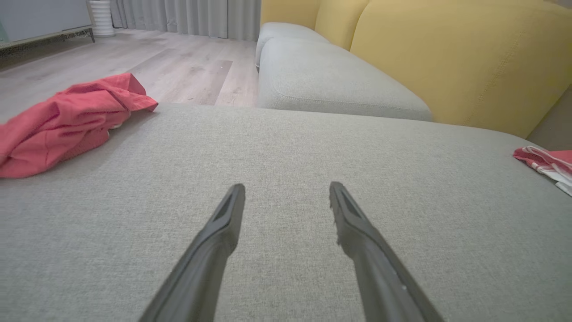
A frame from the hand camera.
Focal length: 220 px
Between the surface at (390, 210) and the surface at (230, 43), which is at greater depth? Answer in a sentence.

Comparing the surface at (230, 43) and the surface at (390, 210), the more distant object is the surface at (230, 43).

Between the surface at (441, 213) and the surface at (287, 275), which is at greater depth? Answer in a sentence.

Comparing the surface at (287, 275) and the surface at (441, 213), the more distant object is the surface at (441, 213).

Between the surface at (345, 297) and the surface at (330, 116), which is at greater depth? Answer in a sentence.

Comparing the surface at (330, 116) and the surface at (345, 297), the more distant object is the surface at (330, 116).

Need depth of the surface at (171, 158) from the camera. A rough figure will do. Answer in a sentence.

The distance between the lens and the surface at (171, 158) is 11in.

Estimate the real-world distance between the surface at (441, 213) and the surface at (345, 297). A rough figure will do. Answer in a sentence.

The actual distance between the surface at (441, 213) and the surface at (345, 297) is close to 6in.

